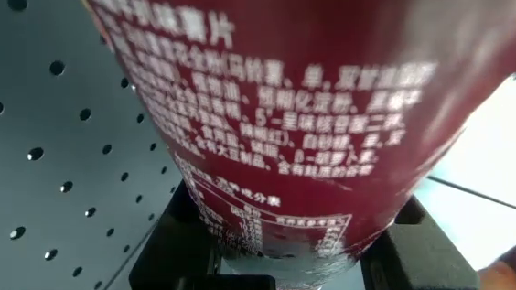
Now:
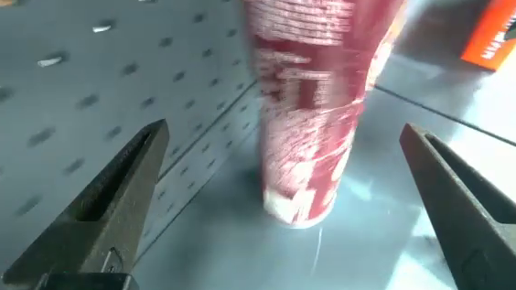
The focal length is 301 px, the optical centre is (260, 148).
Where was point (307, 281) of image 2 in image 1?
out of view
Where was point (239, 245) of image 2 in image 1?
out of view
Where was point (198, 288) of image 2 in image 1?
out of view
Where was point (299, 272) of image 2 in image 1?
out of view
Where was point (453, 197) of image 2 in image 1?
on the gripper
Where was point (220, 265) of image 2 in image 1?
out of view
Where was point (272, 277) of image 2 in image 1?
out of view
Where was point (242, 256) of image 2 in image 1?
out of view
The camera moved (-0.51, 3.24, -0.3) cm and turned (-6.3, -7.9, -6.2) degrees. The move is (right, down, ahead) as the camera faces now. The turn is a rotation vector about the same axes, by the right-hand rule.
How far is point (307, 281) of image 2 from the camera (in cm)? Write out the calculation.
Same point in image 1: out of view, so can't triangulate
Depth by eye ~ 21.0 cm
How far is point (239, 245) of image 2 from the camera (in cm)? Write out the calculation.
Same point in image 1: out of view, so can't triangulate
Depth by eye ~ 22.5 cm
